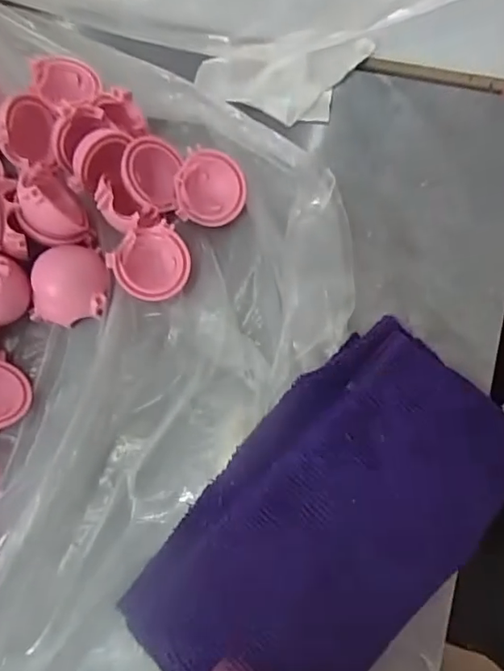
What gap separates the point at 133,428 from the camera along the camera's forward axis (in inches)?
8.29

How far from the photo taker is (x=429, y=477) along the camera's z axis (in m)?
0.188

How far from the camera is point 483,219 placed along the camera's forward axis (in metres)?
0.224

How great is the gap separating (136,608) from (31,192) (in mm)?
157

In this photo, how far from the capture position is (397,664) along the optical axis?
18.0cm

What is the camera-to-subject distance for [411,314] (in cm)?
21.5

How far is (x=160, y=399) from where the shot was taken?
0.214 meters

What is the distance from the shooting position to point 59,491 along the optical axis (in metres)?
0.204

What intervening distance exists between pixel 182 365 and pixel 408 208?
119mm

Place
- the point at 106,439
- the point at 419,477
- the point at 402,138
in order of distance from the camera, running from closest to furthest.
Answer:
the point at 419,477
the point at 106,439
the point at 402,138

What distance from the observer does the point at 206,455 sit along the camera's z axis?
20.5 centimetres

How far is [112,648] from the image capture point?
194 millimetres

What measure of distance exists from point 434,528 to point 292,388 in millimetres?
74

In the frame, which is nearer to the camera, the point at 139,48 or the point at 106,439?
the point at 106,439

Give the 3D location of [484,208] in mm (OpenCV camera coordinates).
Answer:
(102, -55, 225)

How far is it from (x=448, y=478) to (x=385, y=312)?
7.2 centimetres

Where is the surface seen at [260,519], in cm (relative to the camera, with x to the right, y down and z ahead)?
(0.3, 6.6, 18.2)

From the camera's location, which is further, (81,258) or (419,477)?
(81,258)

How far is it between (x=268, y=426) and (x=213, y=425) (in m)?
0.025

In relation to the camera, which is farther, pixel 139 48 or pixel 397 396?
pixel 139 48

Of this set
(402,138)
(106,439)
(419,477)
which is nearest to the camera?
(419,477)

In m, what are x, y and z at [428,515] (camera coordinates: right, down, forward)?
(0.065, 0.067, 0.183)

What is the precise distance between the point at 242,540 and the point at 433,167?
0.177 m
